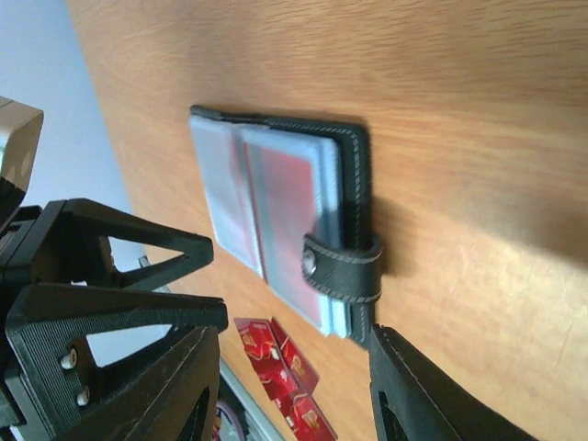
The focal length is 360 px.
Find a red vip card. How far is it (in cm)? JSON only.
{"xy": [305, 374], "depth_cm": 24.5}
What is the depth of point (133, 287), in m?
0.209
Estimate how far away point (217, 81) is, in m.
0.203
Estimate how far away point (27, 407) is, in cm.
13.2
